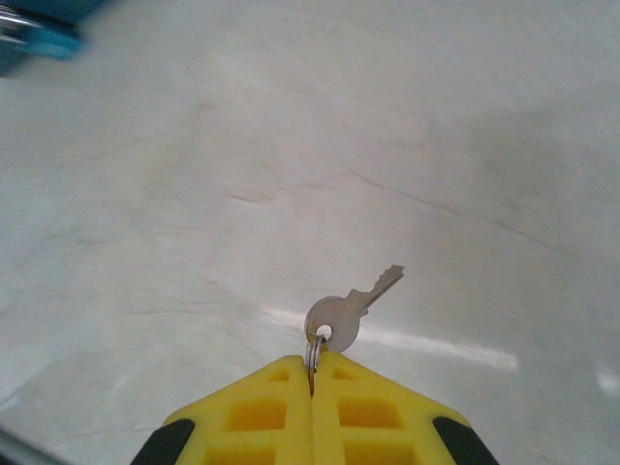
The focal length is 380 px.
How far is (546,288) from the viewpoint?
0.136m

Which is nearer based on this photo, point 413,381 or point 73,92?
point 413,381

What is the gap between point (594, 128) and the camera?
0.397ft

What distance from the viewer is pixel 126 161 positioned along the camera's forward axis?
21.9 centimetres

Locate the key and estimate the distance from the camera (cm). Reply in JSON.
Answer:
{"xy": [351, 308], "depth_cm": 17.3}

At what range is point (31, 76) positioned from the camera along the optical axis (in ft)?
0.795

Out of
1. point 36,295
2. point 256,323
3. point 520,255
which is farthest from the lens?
point 36,295

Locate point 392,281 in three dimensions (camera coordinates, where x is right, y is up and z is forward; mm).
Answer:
(37, -20, 161)

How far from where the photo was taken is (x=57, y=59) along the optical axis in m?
0.218

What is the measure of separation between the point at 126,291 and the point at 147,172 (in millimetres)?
81

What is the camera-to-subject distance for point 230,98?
17.9 cm

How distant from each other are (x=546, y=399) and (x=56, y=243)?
0.982 ft

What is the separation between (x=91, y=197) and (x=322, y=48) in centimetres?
17.3

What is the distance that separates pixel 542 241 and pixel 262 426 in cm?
11.6

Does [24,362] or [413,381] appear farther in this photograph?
[24,362]

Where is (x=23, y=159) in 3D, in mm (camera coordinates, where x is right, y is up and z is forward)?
(-198, 52, 264)

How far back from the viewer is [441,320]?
155mm

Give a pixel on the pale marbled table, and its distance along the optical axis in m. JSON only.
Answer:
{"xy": [194, 194], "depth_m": 0.201}

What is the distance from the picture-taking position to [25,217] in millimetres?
277
